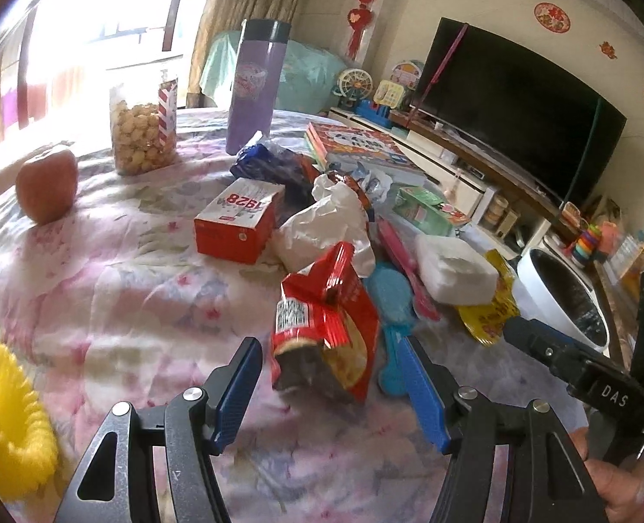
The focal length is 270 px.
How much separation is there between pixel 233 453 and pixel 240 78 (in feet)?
1.201

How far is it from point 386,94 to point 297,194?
60.65 inches

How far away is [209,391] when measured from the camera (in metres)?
0.076

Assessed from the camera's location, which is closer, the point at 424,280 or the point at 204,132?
the point at 424,280

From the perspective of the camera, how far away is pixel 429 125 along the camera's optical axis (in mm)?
1268

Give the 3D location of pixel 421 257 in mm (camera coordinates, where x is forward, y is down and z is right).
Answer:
(221, -4, 84)

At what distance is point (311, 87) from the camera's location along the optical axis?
1.380 metres

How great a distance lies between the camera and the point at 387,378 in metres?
0.154

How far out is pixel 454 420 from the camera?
0.210 ft

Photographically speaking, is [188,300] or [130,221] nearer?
[188,300]

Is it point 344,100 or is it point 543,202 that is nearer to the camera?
point 543,202

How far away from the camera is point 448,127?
1248 millimetres

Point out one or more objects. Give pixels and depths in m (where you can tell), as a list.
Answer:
- apple [47, 184]
- yellow ring toy [10, 422]
- white tissue pack [454, 271]: 0.187 m
- purple flask [252, 89]: 0.273 m
- blue brush [391, 305]: 0.192 m
- blue wrapper [268, 162]: 0.242 m

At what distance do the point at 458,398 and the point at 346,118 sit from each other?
1670 mm

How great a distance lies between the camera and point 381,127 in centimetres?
138.3

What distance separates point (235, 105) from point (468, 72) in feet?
4.560

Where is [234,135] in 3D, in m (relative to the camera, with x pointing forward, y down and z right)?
(0.319, -0.167, -0.115)

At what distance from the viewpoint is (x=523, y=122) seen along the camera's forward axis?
0.943m
